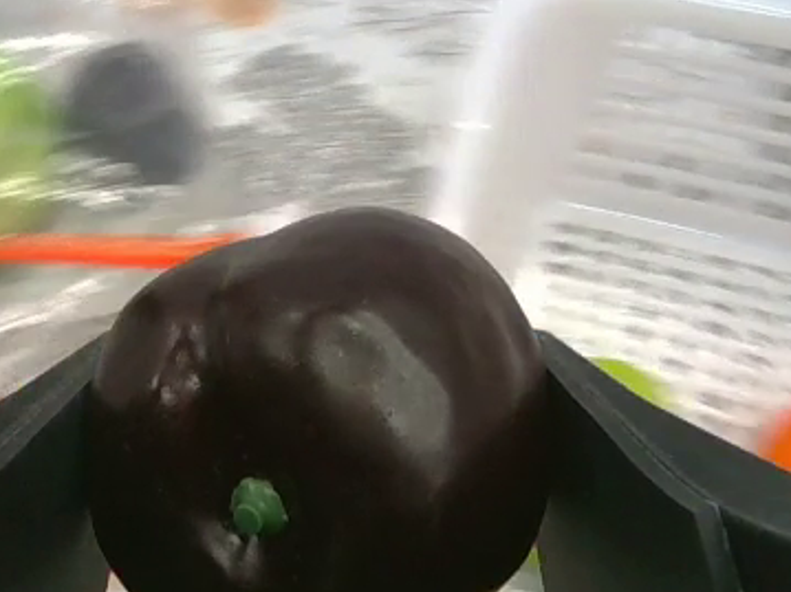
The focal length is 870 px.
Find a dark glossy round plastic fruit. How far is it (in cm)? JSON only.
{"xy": [360, 366], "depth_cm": 10.1}
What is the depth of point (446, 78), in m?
0.392
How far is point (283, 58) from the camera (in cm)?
39.9
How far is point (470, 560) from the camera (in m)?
0.103
